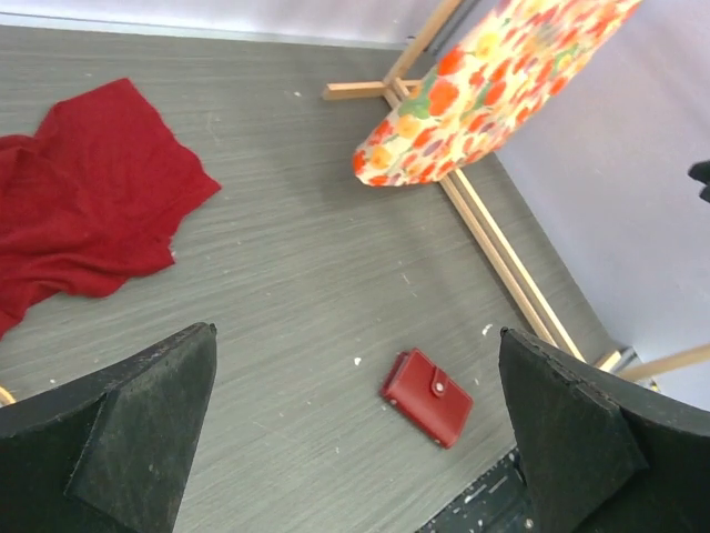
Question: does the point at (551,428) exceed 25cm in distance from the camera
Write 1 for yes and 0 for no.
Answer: 0

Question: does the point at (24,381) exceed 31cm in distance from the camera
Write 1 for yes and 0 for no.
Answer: 1

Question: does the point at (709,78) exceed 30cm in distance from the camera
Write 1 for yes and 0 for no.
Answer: 1

